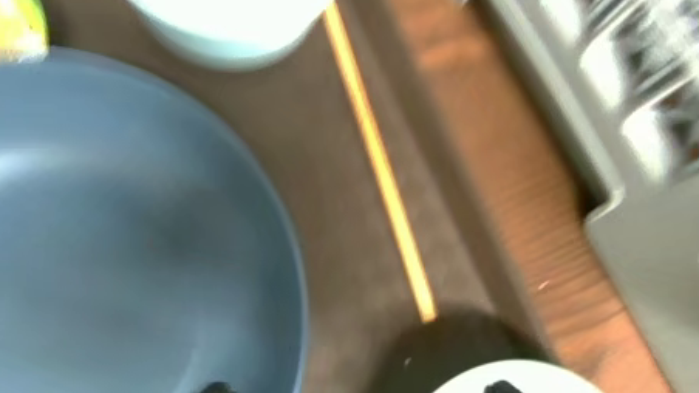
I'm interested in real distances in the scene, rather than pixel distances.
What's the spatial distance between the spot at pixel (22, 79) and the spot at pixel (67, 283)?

roughly 3.4 inches

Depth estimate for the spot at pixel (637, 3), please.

roughly 8.9 inches

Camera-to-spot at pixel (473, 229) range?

roughly 10.5 inches

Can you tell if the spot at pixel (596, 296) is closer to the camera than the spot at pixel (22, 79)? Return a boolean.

false

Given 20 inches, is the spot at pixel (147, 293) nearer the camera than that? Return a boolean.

true

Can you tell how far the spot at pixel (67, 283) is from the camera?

roughly 8.6 inches

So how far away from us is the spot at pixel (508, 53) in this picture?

roughly 12.1 inches

